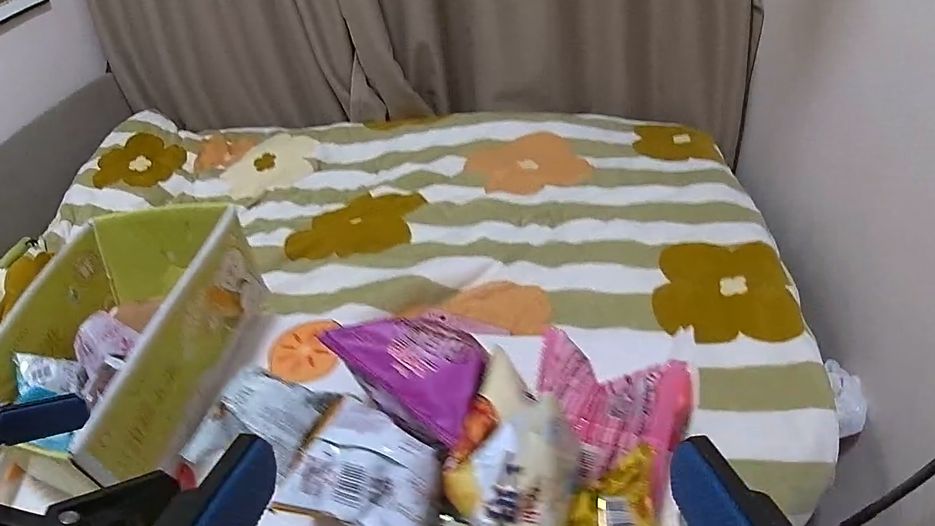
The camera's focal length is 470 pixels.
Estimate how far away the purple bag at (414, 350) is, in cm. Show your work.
Physical size ≈ 7.7 cm
Edge pixels: (377, 405), (437, 317)
Size in pixels = √((437 − 377)² + (405 − 317)²) = 107 px
Distance from the camera = focal length × physical size ÷ size in pixels = 470 × 7.7 ÷ 107 = 33.8 cm
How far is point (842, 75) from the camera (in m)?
0.599
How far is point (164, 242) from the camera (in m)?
0.468
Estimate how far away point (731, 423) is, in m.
0.516
